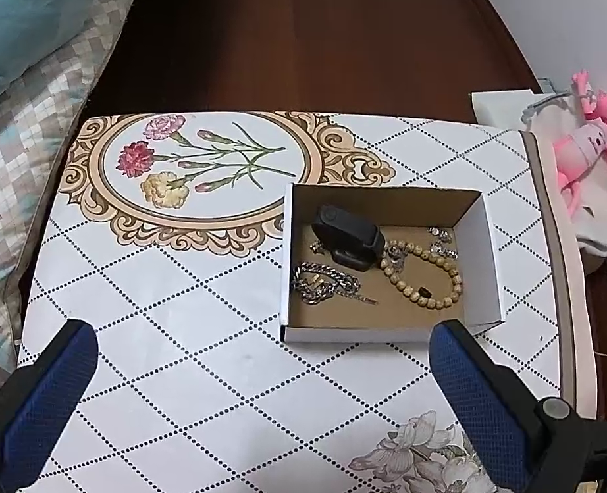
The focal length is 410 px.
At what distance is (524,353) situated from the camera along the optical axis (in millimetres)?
354

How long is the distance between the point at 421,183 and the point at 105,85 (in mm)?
994

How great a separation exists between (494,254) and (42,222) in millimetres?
483

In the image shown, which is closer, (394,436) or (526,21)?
(394,436)

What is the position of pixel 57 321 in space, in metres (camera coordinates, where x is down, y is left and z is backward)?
(0.079, 0.234, -0.335)

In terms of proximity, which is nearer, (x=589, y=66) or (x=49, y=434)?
(x=49, y=434)

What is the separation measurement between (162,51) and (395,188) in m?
1.034

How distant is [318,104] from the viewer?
101.3 centimetres

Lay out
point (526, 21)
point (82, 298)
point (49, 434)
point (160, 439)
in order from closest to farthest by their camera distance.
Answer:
1. point (49, 434)
2. point (160, 439)
3. point (82, 298)
4. point (526, 21)

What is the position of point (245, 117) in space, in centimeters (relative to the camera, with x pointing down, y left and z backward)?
(-14.6, 6.4, -43.9)

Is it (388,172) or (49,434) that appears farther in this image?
(388,172)

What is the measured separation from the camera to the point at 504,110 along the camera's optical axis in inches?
30.33

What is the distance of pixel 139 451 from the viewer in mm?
299

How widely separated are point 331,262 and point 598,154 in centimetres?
73.0

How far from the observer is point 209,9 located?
1.160 metres

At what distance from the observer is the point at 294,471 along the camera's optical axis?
305 mm

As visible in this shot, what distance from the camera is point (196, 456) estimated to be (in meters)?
0.303

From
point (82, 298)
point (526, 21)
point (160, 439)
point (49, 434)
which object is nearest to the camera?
point (49, 434)

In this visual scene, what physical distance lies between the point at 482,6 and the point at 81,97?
1.415 m

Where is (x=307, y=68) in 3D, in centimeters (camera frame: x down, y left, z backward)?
(-49.7, -1.8, -106.4)

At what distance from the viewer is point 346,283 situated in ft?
1.201

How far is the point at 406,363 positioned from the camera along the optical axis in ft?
1.138

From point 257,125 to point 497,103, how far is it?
0.621 metres
